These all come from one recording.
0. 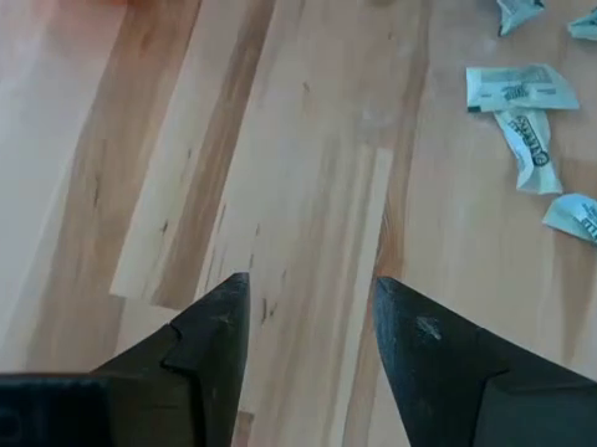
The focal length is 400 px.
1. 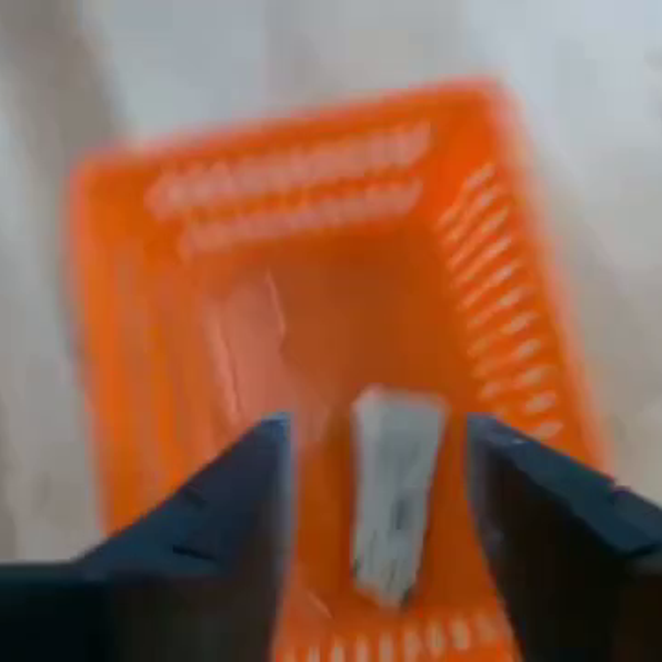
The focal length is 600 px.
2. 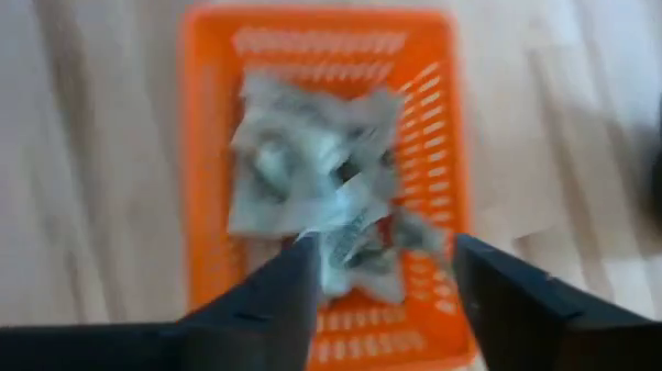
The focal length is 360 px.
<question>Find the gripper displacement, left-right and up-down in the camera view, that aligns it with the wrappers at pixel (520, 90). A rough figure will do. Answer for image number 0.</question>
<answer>Just 13cm right and 5cm up.</answer>
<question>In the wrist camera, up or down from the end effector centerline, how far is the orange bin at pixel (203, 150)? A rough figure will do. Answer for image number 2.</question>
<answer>You need 2cm up.</answer>
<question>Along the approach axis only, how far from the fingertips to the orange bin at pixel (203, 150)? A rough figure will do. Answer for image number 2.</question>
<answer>I'd say 4cm.</answer>
